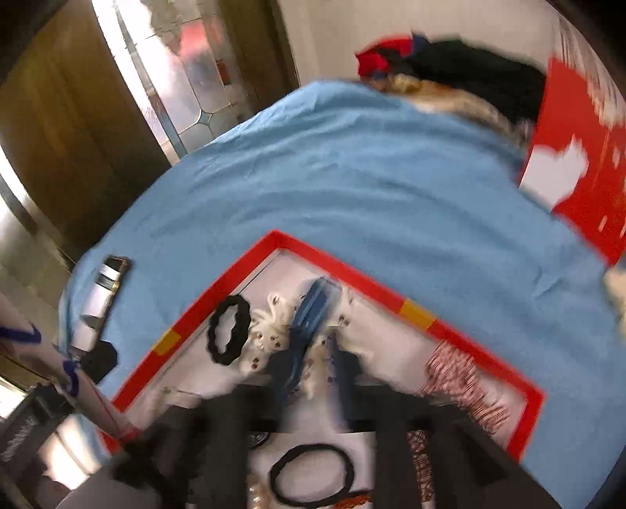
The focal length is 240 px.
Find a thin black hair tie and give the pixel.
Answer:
(313, 448)

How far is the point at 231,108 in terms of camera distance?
672 millimetres

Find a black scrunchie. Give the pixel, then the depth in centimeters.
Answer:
(213,333), 17.7 centimeters

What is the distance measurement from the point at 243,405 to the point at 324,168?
11.07 inches

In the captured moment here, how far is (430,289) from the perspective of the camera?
0.578 feet

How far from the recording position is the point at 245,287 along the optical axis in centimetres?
20.3

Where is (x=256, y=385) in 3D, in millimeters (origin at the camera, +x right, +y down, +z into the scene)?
(-19, 40, 76)

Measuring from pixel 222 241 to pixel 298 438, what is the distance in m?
0.195

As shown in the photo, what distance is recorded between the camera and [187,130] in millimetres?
614

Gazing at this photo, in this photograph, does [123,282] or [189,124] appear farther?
[189,124]

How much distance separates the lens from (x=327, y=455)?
0.393 feet

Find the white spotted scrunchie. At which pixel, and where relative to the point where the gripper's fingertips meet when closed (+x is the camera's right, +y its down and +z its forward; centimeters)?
(266,340), offset (-2.9, 0.9, 1.9)

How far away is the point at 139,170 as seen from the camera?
55.3cm

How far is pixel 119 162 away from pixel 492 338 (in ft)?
2.844

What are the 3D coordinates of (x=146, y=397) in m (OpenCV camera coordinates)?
(-0.141, 0.109, 0.150)

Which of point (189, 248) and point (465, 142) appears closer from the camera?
point (189, 248)

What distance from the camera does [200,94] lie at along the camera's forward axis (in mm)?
563

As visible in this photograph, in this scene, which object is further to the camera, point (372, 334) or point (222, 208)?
point (222, 208)

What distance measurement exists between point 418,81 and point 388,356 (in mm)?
514

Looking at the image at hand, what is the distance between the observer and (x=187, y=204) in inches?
11.23
